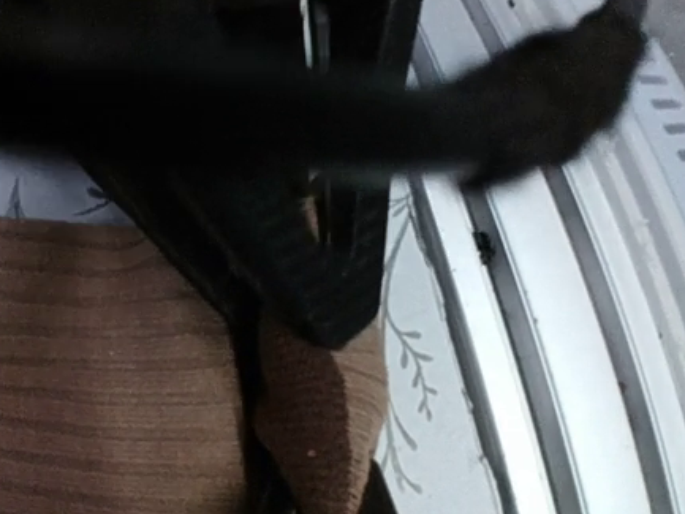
How far does the hand need to go straight ahead to be even with the socks located at (30,374), in centimetres? A rough figure will do.
1
Checking alignment with the socks located at (30,374): does the arm go left or right?
left
